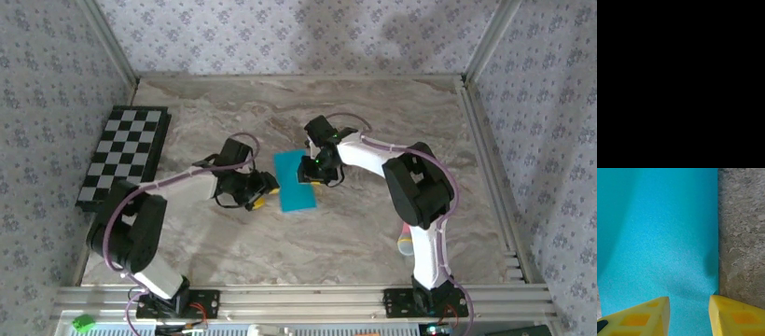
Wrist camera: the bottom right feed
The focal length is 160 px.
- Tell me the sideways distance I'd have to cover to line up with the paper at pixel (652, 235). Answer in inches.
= left: 0.9
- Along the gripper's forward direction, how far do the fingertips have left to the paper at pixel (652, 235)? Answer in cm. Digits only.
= 1.7
